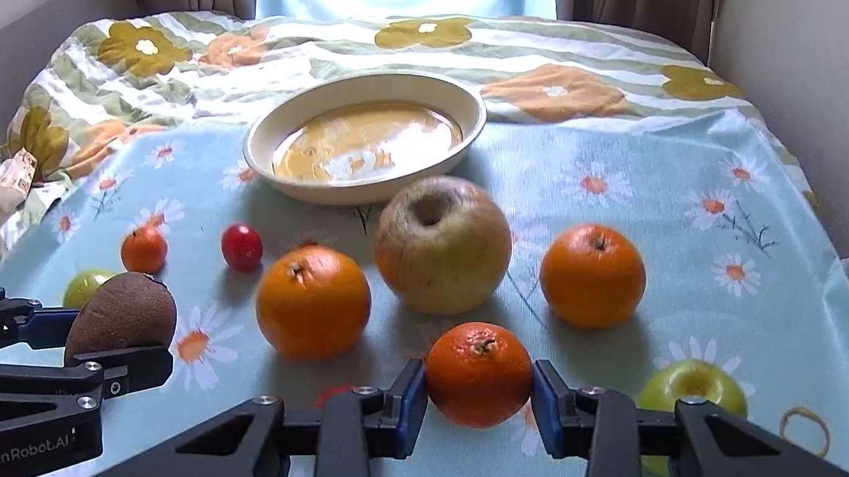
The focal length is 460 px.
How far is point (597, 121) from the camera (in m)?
0.78
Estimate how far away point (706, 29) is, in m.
1.22
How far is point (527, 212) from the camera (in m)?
0.32
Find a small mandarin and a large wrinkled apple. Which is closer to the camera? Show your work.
Small mandarin: pixel (478, 374), depth: about 12.7 cm
Large wrinkled apple: pixel (443, 244), depth: about 21.7 cm
Compare the depths: 12.7 < 21.7
Closer to the camera: small mandarin
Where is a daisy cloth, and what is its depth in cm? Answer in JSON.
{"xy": [655, 179], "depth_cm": 34.9}
